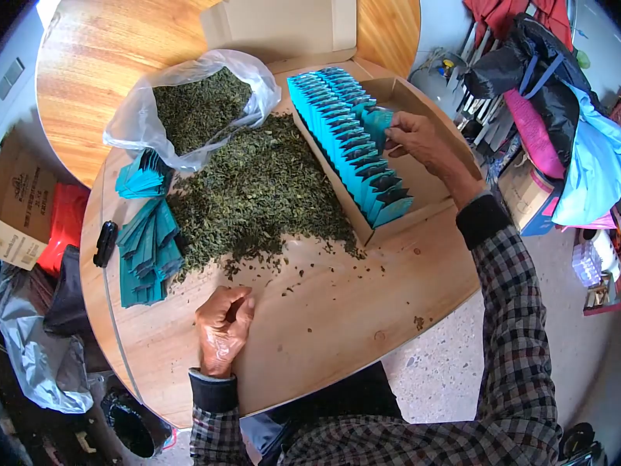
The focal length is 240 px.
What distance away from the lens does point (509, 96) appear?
544mm

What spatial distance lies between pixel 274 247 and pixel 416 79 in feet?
3.946

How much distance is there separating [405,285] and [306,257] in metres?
0.180

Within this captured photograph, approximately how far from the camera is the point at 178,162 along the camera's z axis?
0.382 meters

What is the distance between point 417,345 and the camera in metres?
0.984

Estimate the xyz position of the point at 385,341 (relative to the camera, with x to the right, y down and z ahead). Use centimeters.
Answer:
(12.5, 18.0, 35.6)

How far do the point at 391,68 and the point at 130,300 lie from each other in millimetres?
1124

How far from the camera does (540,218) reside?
675 mm

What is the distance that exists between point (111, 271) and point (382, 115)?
647mm

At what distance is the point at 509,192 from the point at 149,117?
53.93 inches

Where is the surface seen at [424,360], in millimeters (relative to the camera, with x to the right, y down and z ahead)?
(575, 639, 979)

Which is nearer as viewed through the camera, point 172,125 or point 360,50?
point 172,125

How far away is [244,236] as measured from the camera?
1.345 feet

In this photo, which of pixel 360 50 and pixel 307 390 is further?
pixel 360 50

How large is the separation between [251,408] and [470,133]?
70.53 inches

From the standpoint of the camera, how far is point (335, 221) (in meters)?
0.408

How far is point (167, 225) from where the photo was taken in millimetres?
393

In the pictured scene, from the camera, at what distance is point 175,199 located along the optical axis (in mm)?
447

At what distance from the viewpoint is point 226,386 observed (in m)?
0.288

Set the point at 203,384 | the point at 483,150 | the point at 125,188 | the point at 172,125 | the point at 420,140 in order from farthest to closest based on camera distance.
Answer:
the point at 483,150 → the point at 172,125 → the point at 125,188 → the point at 420,140 → the point at 203,384

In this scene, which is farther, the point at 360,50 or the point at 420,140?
the point at 360,50

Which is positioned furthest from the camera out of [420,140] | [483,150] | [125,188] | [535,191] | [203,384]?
[483,150]

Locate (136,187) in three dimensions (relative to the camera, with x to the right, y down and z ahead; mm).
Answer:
(-372, -101, 406)
